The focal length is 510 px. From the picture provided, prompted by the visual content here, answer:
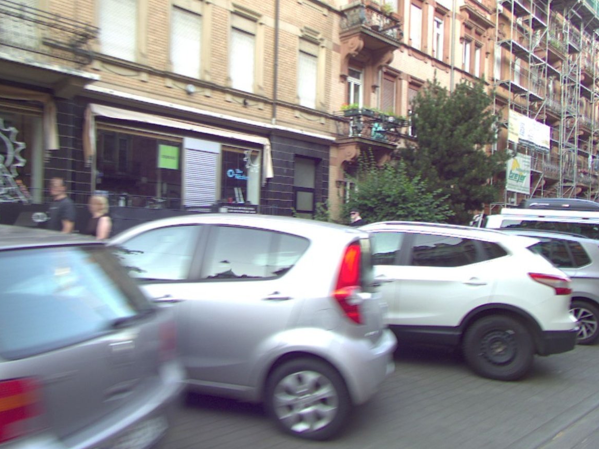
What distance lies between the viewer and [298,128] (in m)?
16.8

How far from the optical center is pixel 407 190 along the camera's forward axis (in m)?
16.4

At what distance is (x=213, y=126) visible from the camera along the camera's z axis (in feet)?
47.7

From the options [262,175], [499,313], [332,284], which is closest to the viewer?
[332,284]

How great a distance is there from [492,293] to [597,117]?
122 feet

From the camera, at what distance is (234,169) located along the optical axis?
60.4 ft

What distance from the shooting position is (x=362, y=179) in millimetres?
17890

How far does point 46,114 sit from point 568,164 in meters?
31.6

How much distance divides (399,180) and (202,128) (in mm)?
9158

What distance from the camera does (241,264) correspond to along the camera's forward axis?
4.02 meters

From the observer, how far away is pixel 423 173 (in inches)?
690

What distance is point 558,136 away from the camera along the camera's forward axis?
35.7 m

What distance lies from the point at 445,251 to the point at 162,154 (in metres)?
9.44

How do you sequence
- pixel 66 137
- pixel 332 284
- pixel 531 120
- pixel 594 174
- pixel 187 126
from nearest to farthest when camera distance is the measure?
pixel 332 284 < pixel 66 137 < pixel 187 126 < pixel 531 120 < pixel 594 174

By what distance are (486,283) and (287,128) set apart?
38.1 feet

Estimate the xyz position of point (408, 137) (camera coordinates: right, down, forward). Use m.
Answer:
(3.75, -2.90, 18.68)

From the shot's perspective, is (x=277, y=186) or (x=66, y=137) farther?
(x=277, y=186)

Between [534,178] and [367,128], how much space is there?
16.3 metres

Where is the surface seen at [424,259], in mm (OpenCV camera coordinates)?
(1495, 413, 6527)

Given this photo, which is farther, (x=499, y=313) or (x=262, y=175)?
(x=262, y=175)

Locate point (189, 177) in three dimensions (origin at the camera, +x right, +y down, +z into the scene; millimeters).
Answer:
(-3075, -1252, 14062)

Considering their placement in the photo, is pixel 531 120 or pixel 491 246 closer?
pixel 491 246

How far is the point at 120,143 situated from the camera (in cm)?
1834
